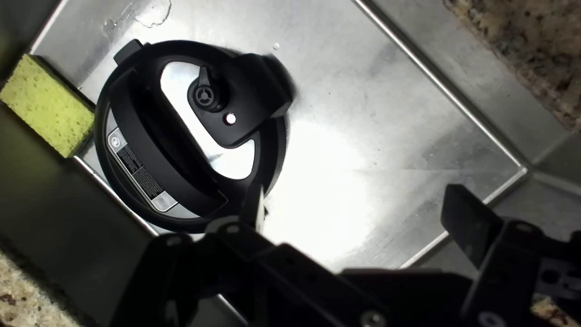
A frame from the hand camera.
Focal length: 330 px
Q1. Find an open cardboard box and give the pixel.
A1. No open cardboard box in this image.

Q2. Would you say the yellow sponge is behind the surface at (201, 146), depth-wise, from the camera's view? (Y/N)
A2. Y.

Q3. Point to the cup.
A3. Not in the image.

